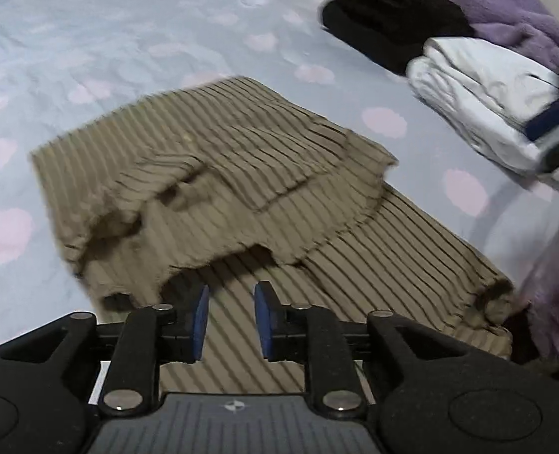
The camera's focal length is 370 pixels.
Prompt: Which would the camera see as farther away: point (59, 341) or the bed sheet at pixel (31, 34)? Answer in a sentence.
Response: Between point (59, 341) and the bed sheet at pixel (31, 34), the object deeper in the scene is the bed sheet at pixel (31, 34).

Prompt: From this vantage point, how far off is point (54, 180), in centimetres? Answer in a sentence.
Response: By my estimate, point (54, 180) is 33 cm from the camera.

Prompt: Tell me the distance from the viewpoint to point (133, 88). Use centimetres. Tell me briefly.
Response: Looking through the camera, point (133, 88) is about 51 cm away.

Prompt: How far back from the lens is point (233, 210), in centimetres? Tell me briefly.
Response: The distance between the lens and point (233, 210) is 35 cm.

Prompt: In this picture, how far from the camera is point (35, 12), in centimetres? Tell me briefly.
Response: Measured from the camera, point (35, 12) is 75 cm away.

